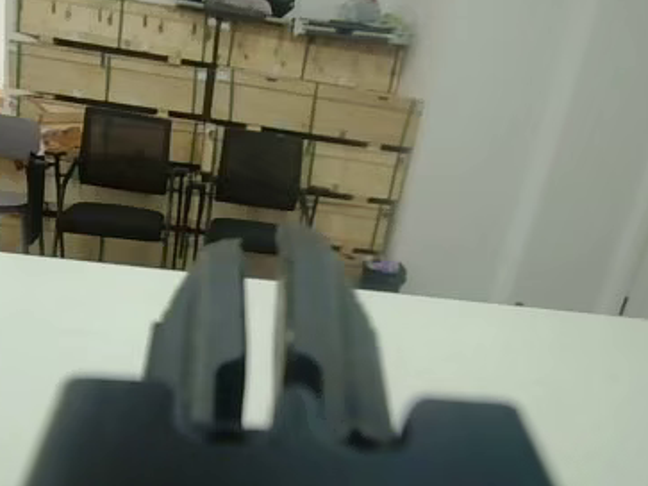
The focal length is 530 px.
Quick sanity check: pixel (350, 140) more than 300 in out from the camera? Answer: no
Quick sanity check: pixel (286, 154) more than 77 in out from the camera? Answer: yes
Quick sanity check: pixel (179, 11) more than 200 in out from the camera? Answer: no
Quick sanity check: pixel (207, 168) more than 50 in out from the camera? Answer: yes
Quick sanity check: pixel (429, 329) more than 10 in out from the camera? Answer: yes
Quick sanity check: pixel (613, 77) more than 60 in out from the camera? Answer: yes
